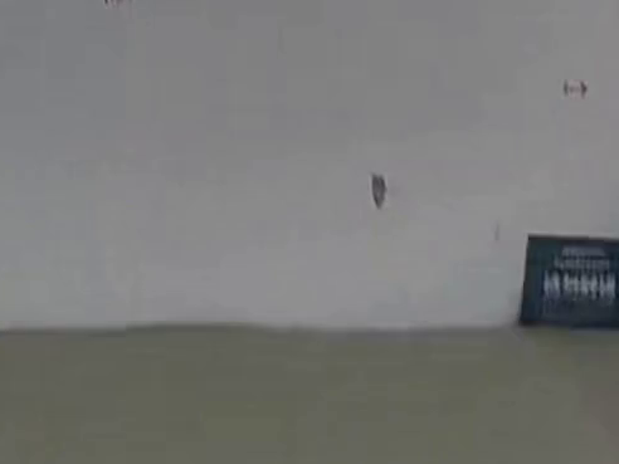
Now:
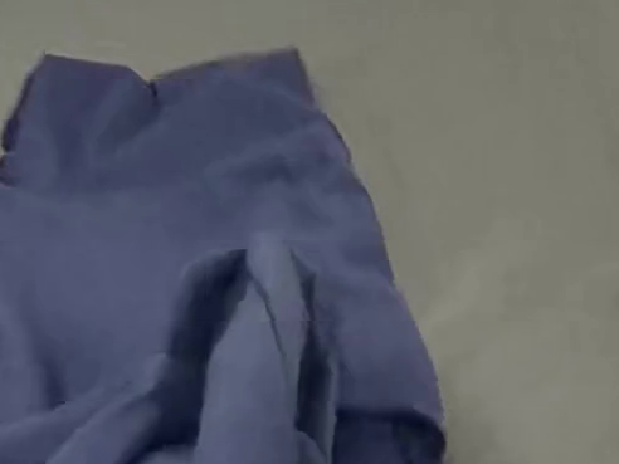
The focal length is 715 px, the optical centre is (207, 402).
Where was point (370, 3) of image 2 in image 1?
out of view
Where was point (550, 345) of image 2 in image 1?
out of view
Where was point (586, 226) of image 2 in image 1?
out of view
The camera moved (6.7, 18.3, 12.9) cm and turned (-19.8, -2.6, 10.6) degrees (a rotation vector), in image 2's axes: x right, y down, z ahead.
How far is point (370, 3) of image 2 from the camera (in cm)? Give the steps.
Same point in image 1: out of view, so can't triangulate
Depth by eye ≈ 43.6 cm
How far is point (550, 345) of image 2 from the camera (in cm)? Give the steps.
Same point in image 1: out of view, so can't triangulate
Depth by eye ≈ 23.5 cm
